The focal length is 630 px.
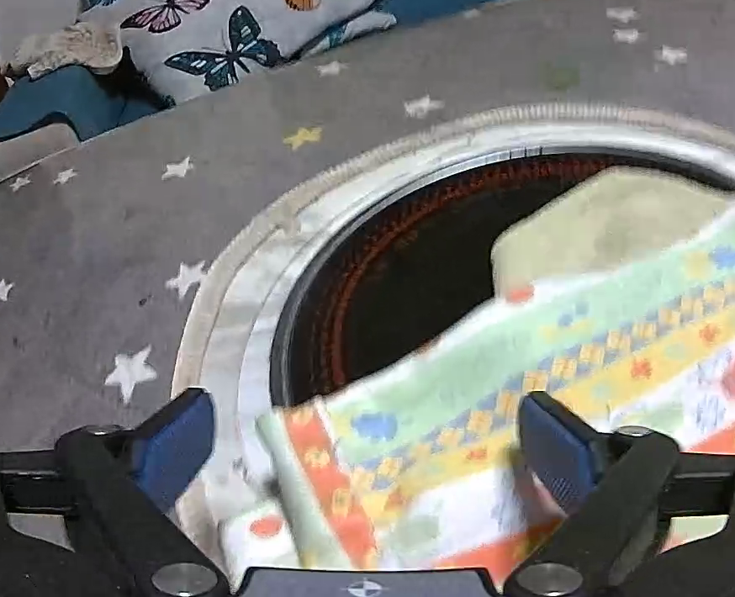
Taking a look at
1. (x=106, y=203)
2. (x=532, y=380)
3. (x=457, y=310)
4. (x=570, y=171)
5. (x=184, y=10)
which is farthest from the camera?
(x=184, y=10)

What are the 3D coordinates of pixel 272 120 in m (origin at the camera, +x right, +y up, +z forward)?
(-0.063, 0.117, 0.400)

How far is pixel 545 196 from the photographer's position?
0.927ft

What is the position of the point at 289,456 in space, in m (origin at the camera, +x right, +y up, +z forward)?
(-0.023, -0.046, 0.178)

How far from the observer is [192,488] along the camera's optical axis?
203 millimetres

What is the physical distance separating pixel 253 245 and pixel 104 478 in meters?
0.220

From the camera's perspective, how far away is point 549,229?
252 mm

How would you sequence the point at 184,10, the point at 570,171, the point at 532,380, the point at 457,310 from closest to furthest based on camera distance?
1. the point at 532,380
2. the point at 457,310
3. the point at 570,171
4. the point at 184,10

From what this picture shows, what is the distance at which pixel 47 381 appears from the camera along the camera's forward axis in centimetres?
25.7

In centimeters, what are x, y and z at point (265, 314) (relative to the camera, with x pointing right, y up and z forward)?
(-4.3, -0.7, 26.5)

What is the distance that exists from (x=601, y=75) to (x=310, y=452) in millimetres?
305

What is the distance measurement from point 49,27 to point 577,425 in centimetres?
192.6

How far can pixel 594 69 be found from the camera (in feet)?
1.197

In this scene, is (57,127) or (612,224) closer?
(612,224)

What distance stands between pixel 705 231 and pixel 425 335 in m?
0.116

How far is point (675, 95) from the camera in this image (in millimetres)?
323

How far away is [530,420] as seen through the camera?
137 millimetres

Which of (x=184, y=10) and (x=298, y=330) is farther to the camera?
(x=184, y=10)

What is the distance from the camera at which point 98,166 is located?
41.3cm

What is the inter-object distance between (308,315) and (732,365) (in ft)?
0.538

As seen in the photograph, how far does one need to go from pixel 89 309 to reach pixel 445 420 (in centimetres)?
19.4

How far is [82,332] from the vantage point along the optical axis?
0.908 ft

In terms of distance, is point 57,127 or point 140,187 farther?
point 57,127
